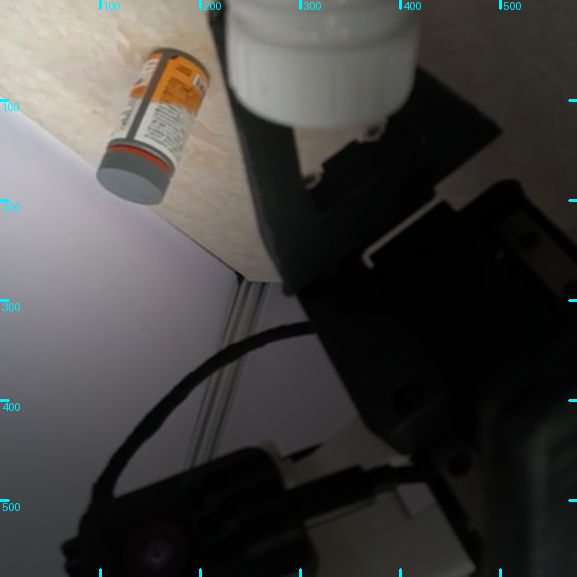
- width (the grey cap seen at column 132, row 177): 4.9 centimeters
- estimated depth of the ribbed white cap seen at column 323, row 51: 8.5 centimeters
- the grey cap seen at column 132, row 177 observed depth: 43.5 centimeters
